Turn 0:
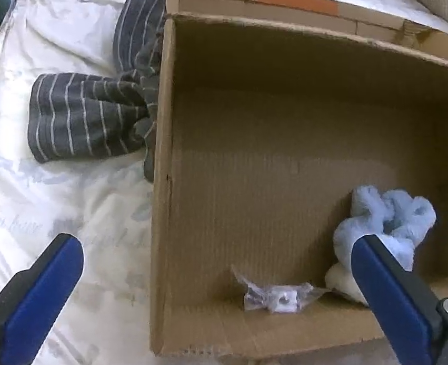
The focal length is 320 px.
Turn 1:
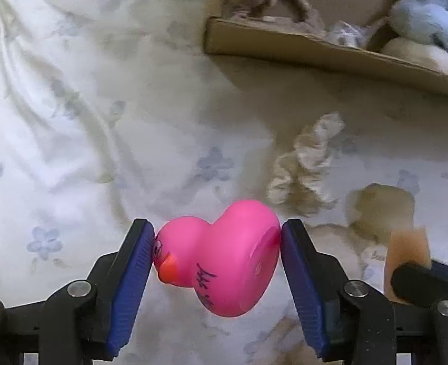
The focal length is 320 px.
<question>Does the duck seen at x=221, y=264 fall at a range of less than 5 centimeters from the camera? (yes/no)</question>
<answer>No</answer>
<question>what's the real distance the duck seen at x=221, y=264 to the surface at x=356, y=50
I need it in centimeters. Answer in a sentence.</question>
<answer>The estimated distance from the surface at x=356, y=50 to the duck seen at x=221, y=264 is 10.7 centimeters.</answer>
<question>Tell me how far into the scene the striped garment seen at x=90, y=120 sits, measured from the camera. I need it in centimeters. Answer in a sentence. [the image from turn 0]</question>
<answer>The camera sees the striped garment seen at x=90, y=120 at a depth of 27.1 centimeters.</answer>
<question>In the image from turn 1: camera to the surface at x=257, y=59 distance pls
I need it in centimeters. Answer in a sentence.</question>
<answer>The z-distance from the camera to the surface at x=257, y=59 is 20.4 centimeters.</answer>
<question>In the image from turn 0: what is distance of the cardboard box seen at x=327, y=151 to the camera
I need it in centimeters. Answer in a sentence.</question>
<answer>The cardboard box seen at x=327, y=151 sits 27.7 centimeters from the camera.</answer>
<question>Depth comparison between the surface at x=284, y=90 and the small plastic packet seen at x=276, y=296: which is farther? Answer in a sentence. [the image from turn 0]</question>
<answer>Of the surface at x=284, y=90 and the small plastic packet seen at x=276, y=296, the more remote from the camera is the surface at x=284, y=90.</answer>
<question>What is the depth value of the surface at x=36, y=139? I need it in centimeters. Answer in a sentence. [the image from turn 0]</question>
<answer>The range from the camera to the surface at x=36, y=139 is 25.7 centimeters.</answer>
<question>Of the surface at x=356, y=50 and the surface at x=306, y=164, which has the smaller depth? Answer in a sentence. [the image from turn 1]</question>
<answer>Of the surface at x=356, y=50 and the surface at x=306, y=164, nearest the camera position is the surface at x=356, y=50.</answer>
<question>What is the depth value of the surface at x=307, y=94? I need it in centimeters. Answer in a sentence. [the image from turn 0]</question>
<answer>The distance from the camera to the surface at x=307, y=94 is 27.5 centimeters.</answer>
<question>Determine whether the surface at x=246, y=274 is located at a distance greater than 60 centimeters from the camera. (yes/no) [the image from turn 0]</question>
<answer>No</answer>
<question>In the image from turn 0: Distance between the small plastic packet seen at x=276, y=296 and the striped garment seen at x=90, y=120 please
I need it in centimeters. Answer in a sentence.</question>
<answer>In the real scene, the small plastic packet seen at x=276, y=296 and the striped garment seen at x=90, y=120 are separated by 21.5 centimeters, point to point.</answer>
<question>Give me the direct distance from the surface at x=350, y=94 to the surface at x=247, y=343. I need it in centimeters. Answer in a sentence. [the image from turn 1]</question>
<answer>The Euclidean distance from the surface at x=350, y=94 to the surface at x=247, y=343 measures 18.3 centimeters.</answer>
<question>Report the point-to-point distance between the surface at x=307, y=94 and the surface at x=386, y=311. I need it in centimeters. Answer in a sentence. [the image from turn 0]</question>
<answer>Measured in 3D, the distance from the surface at x=307, y=94 to the surface at x=386, y=311 is 22.5 centimeters.</answer>
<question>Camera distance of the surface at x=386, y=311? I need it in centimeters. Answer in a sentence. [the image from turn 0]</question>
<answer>The surface at x=386, y=311 sits 8.3 centimeters from the camera.</answer>
